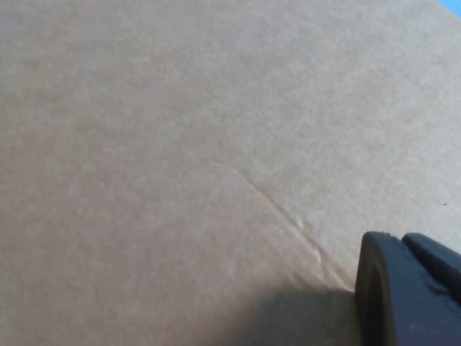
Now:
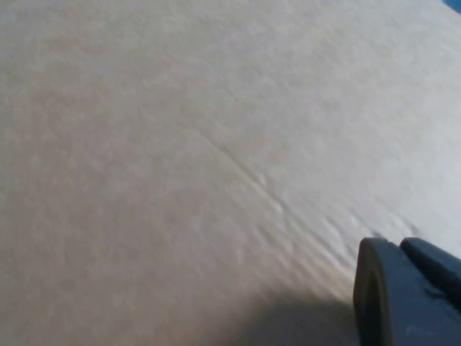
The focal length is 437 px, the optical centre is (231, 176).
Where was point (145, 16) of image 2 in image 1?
[188, 52]
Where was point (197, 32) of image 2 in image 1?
[239, 69]
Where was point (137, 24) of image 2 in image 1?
[180, 59]
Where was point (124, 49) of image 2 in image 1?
[166, 83]
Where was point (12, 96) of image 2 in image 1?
[56, 126]
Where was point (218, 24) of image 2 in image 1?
[260, 62]
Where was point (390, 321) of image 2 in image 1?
on the gripper
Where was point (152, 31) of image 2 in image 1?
[194, 67]
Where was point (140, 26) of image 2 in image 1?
[183, 61]
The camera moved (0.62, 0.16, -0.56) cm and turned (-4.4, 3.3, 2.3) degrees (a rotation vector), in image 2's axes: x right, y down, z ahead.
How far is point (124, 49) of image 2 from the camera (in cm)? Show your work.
Match in image 1: (166, 83)
Lens distortion: small
Corrected for the turn = (166, 83) rotated by (4.4, -3.3, -2.3) degrees = (134, 49)
Parallax in x = 134 − 124 = 10 px
Pixels from centre = 134 − 231 = -97 px
Depth = (focal length × move right − pixels from centre × move ahead) ÷ parallax = (437 × 0.62 − (-97) × (-0.56)) ÷ 10 = (270.94 − 54.32) ÷ 10 = 216.62 ÷ 10 = 21.7 cm
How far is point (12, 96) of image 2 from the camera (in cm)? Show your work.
Match in image 1: (56, 126)
Lens distortion: small
Corrected for the turn = (56, 126) rotated by (4.4, -3.3, -2.3) degrees = (21, 98)
Parallax in x = 21 − 12 = 9 px, too small to triangulate
Estimated depth ≈ 19.9 cm
